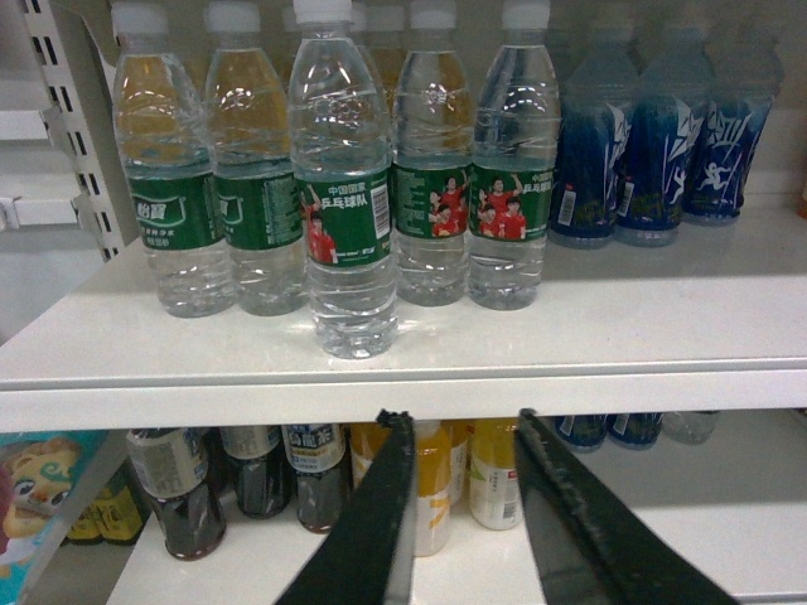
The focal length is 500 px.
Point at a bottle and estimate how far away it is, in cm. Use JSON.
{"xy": [158, 116], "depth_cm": 34.3}
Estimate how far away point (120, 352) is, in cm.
37.0
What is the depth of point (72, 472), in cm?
53.6
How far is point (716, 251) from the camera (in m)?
0.532
